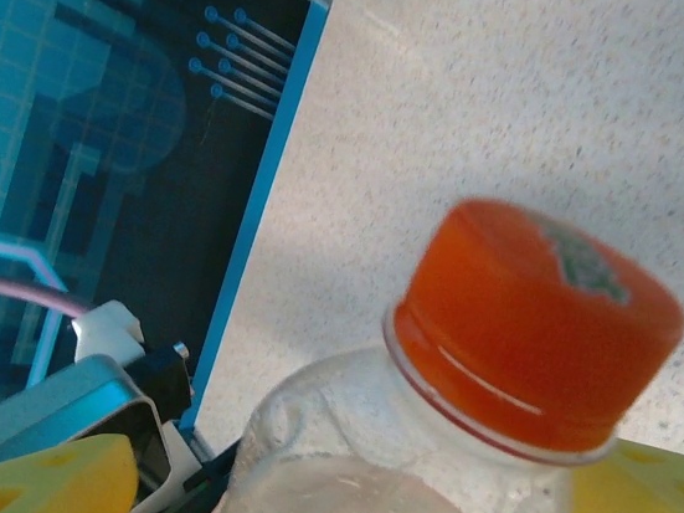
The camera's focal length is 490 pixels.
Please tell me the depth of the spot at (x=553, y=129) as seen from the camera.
approx. 0.367 m
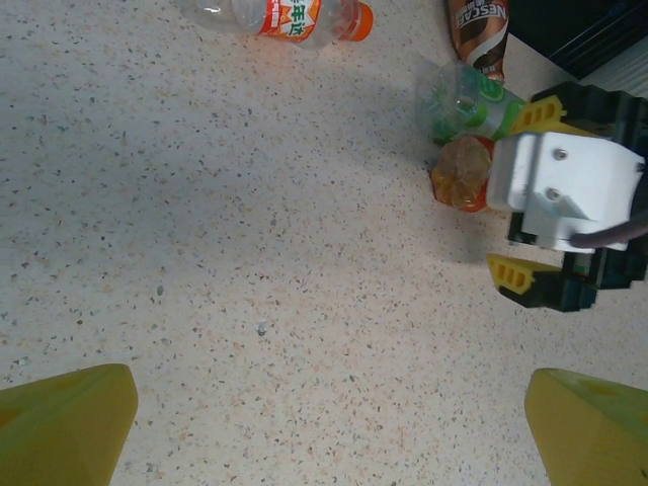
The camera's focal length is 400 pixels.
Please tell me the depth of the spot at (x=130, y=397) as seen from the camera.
approx. 0.093 m
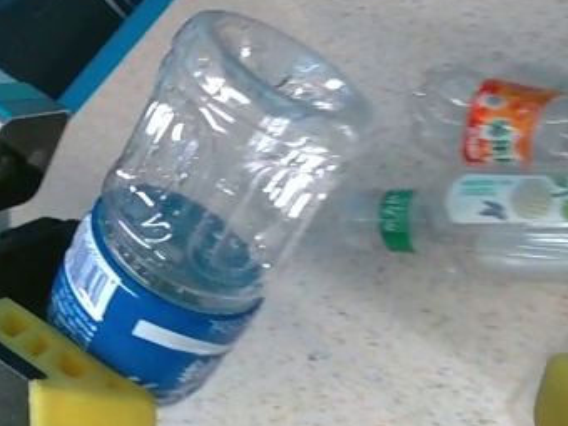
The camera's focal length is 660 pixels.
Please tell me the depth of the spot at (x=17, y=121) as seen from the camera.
approx. 0.203 m
